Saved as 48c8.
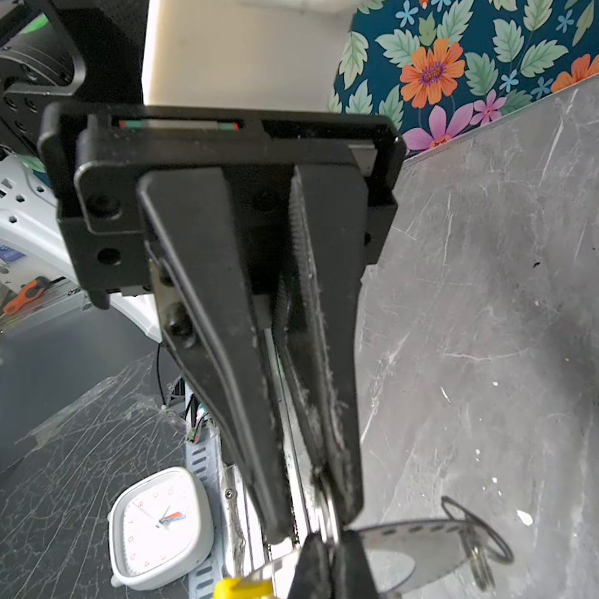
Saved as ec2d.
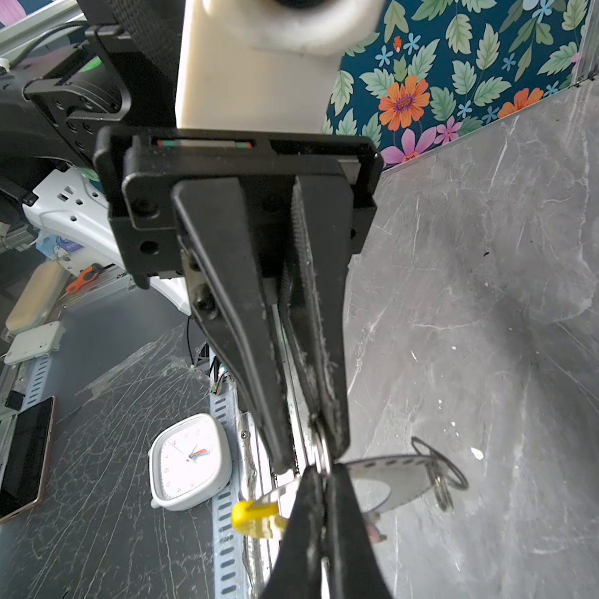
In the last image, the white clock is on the left.
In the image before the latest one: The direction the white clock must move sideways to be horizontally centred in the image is right.
